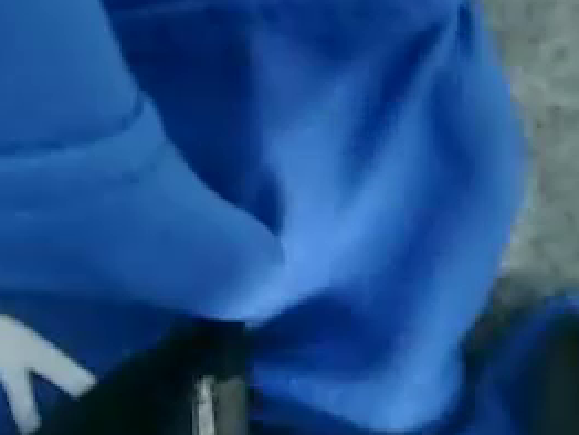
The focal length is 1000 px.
The point at (202, 36) — depth? Answer in inches. A rough figure will do. Digits only. -> 4
The point at (412, 118) — depth? Answer in inches. A rough figure will do. Digits only. -> 4
The point at (502, 54) — depth? Answer in inches. A rough figure will do. Digits only. -> 4
The point at (558, 301) — depth? Answer in inches. A rough figure will do. Digits only. -> 5
The point at (518, 303) — depth? Answer in inches. A rough figure will do. Digits only. -> 5
The point at (180, 102) — depth? Answer in inches. A rough figure will do. Digits only. -> 4
Looking at this photo, what's the depth of the point at (573, 268)? Answer in inches. A rough figure will do. Digits only. -> 5
